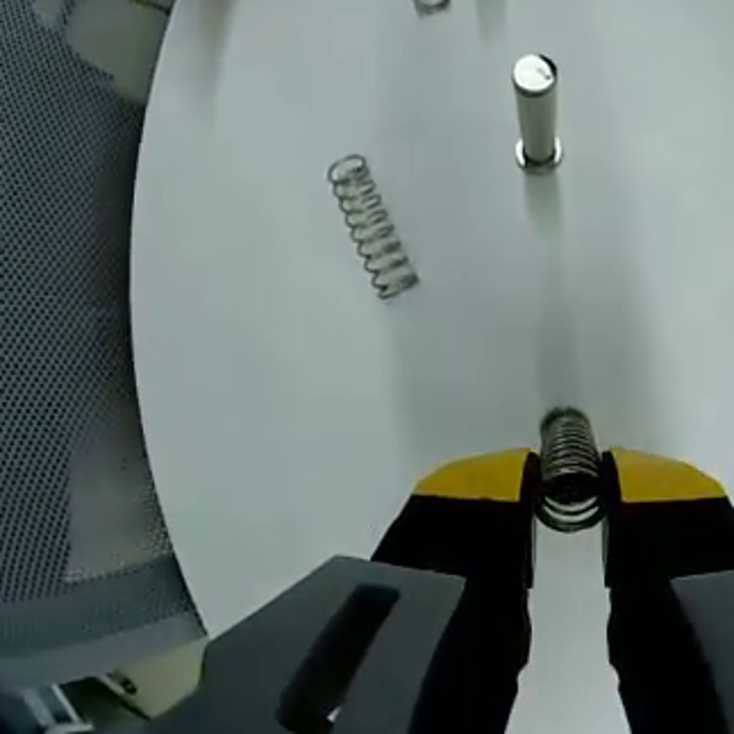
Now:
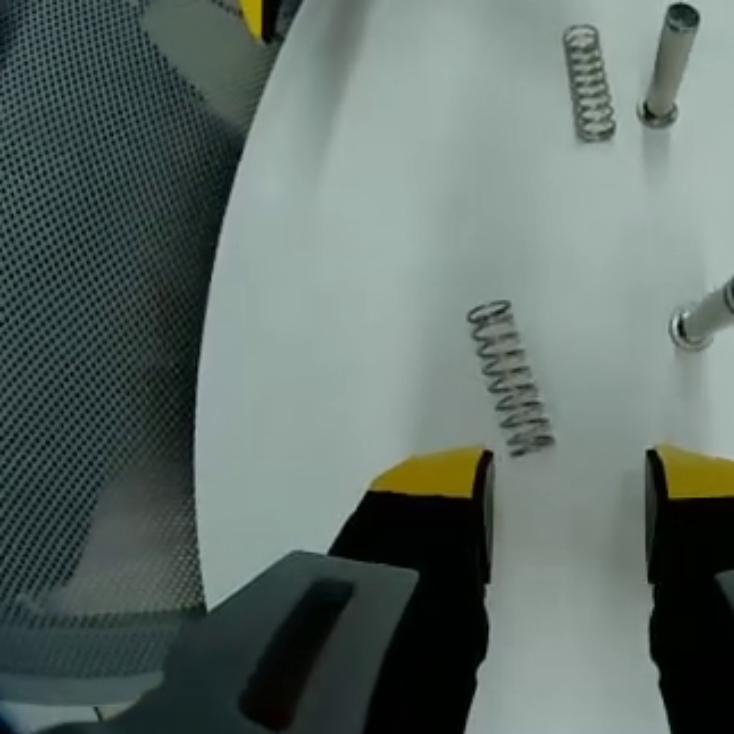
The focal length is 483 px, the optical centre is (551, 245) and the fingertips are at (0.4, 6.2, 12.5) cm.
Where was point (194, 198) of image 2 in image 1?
[111, 165]
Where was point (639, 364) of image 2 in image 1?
[493, 199]
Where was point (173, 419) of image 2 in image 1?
[117, 367]
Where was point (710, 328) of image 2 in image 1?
[545, 137]
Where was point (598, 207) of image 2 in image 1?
[440, 66]
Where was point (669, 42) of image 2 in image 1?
out of view
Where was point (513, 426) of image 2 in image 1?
[379, 271]
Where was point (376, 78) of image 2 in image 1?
[257, 13]
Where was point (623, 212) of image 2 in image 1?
[463, 66]
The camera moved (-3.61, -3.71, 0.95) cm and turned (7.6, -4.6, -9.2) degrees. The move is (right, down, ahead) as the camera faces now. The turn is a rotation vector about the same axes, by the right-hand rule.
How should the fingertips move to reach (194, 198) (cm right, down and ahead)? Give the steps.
In image 1: (111, 165)
Lens distortion: too large to triangulate
Estimated depth ≈ 20.3 cm
Right of the camera ≈ -18.9 cm
Down from the camera ≈ -2.5 cm
From the fingertips = (right, down, depth) - fingertips = (-18.9, -2.5, 20.3) - (0.4, 6.2, 12.5) = (-19.3, -8.7, 7.8) cm
Between the fingers? no
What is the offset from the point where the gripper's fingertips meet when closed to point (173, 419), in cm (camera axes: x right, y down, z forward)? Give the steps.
In image 1: (117, 367)
Lens distortion: too large to triangulate
Estimated depth ≈ 17.5 cm
Right of the camera ≈ -19.0 cm
Down from the camera ≈ 8.7 cm
From the fingertips = (right, down, depth) - fingertips = (-19.0, 8.7, 17.5) - (0.4, 6.2, 12.5) = (-19.4, 2.5, 5.0) cm
Between the fingers? no
